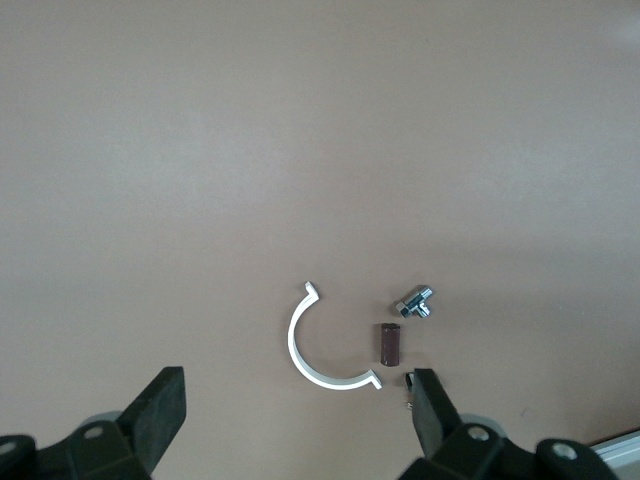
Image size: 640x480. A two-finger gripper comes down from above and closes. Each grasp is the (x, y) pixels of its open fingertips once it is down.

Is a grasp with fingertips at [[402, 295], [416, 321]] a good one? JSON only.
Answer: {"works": true}

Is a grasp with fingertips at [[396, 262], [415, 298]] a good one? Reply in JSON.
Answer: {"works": false, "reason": "finger_hits_object"}

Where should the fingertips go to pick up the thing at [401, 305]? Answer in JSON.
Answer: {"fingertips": [[407, 289], [426, 320]]}

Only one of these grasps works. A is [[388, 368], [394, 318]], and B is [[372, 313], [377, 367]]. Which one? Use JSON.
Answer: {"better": "A", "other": "slips"}

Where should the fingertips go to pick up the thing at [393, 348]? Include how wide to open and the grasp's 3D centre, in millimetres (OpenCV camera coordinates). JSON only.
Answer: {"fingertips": [[374, 343], [404, 343]], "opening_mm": 47, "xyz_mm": [105, 157, 613]}

